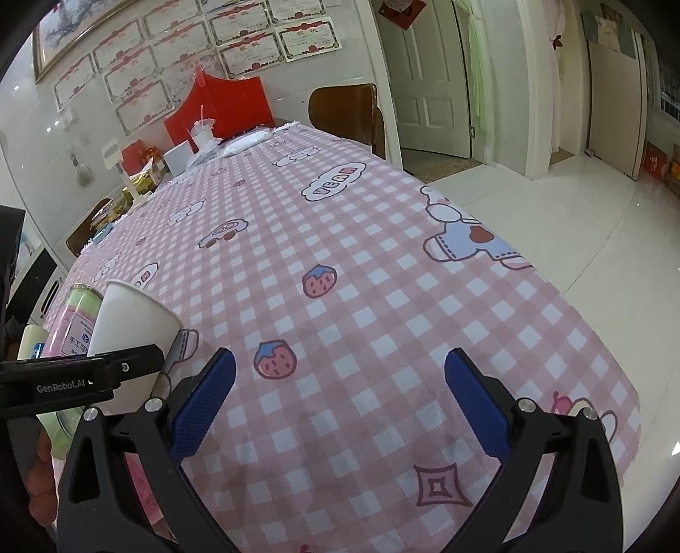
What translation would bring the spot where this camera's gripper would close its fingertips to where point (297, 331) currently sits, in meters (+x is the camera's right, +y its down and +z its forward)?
(-0.028, -0.002, 0.035)

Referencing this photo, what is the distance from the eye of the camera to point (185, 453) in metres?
0.061

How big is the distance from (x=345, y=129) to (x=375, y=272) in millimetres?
599

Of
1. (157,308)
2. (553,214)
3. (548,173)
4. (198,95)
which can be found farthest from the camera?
(548,173)

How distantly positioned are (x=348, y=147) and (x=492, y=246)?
294 mm

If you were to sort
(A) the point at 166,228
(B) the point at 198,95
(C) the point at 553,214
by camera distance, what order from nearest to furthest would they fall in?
(A) the point at 166,228 < (B) the point at 198,95 < (C) the point at 553,214

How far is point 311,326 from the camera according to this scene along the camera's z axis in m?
0.164

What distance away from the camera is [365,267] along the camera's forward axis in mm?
189

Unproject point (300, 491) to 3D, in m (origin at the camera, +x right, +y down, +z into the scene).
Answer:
(-0.019, 0.104, 0.094)

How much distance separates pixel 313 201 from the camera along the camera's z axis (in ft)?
0.913

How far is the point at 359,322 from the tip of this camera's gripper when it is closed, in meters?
0.032

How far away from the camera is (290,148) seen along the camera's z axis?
46.6 centimetres

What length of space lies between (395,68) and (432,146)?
767 mm

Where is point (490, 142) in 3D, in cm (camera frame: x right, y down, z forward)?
(116.2, -103.5, 157.5)

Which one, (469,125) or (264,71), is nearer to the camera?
(264,71)

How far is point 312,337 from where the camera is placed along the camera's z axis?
6.26 inches

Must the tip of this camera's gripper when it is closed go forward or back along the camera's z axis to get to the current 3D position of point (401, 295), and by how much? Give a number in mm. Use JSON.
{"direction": "forward", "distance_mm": 35}

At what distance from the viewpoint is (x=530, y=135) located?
4.126 ft

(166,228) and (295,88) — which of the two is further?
(295,88)

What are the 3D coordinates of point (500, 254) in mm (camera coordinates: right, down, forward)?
(117, -17, 164)

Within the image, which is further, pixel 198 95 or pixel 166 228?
pixel 198 95

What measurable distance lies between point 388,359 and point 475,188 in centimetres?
177.5

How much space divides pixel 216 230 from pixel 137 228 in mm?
320

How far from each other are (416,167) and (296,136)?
1623 millimetres

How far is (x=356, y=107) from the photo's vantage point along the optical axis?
56.4cm

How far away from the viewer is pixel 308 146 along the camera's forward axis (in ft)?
1.440

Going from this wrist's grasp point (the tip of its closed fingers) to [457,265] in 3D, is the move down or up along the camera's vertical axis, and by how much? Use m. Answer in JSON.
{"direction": "up", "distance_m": 0.044}
